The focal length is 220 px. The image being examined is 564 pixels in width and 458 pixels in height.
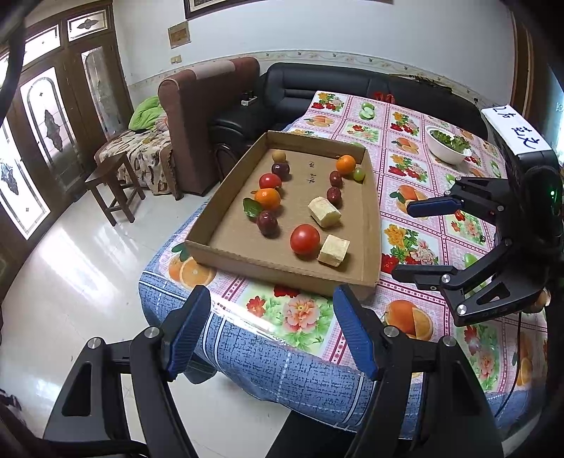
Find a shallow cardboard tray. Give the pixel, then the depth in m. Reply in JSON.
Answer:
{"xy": [372, 226], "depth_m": 0.240}

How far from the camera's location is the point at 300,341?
0.568 ft

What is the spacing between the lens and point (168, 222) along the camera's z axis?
54.73 inches

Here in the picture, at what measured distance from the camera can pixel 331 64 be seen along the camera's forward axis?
4.166ft

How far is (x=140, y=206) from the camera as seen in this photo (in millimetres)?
1541

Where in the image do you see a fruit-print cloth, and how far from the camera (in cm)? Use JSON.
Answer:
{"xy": [303, 314], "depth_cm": 19.2}

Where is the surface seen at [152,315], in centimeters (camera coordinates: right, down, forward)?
(-14.4, 10.1, 22.0)

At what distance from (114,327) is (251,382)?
1163 mm

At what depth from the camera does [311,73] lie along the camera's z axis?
1.229 m

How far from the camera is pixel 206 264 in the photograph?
228 mm

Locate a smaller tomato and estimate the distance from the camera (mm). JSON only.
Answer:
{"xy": [270, 181], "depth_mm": 291}

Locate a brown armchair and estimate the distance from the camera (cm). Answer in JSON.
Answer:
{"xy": [208, 102], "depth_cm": 116.1}

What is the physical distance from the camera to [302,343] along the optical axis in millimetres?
171

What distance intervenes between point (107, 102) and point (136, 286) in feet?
8.318

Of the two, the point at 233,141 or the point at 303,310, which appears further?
the point at 233,141

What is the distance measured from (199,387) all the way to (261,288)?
0.854m

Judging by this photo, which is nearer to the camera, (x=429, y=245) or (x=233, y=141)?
(x=429, y=245)

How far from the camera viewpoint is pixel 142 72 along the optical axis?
1.813 metres

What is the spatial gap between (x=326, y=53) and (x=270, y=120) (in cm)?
75.1

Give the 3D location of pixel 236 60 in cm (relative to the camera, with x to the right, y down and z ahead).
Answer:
(-26.6, -128.1, 124.4)

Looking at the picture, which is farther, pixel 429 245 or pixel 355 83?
pixel 355 83

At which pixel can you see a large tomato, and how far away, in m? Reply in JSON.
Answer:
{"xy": [305, 240], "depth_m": 0.222}

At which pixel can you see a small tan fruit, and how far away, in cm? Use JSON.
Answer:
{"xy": [279, 155], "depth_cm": 35.4}
